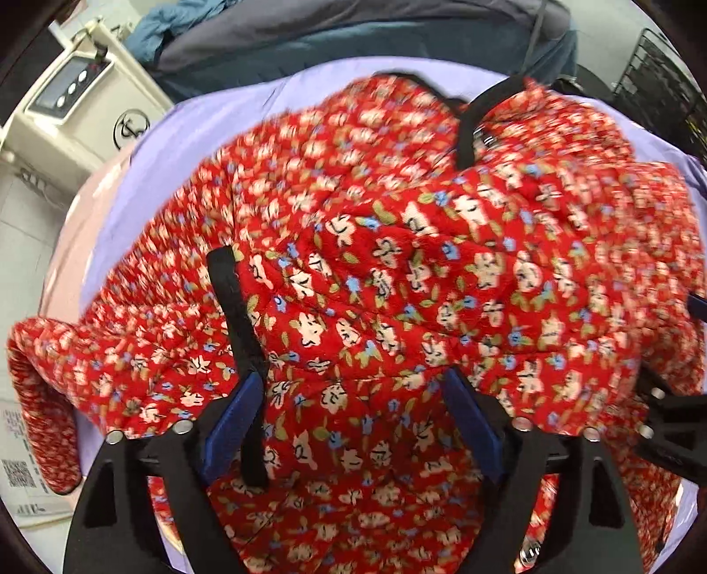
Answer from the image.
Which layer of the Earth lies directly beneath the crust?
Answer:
The mantle
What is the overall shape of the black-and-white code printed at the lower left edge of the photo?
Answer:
Roughly square
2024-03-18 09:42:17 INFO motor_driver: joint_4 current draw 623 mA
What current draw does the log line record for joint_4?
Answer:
The log line records a current draw of 623 mA for joint_4.
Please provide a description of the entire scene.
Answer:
A padded garment with a dense flower print lies spread over a pale purple covering, with dark gripper fingers reaching in from the bottom and right edges. Behind it are a cream-coloured device with a control panel, a surface draped in dark and teal fabric, and a black wire rack.
Estimate the distance from the camera to the lilac sheet near (x=186, y=146). In inches, please. Roughly is fine. Return JSON.
Answer:
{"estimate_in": 9}
Along the viewing direction, how far away is the surface at (x=342, y=80)? In inches, please. Roughly is fine. Return JSON.
Answer:
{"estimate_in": 8}
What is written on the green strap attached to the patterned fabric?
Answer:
The straps on the patterned fabric are black rather than green, and no writing is visible on them.
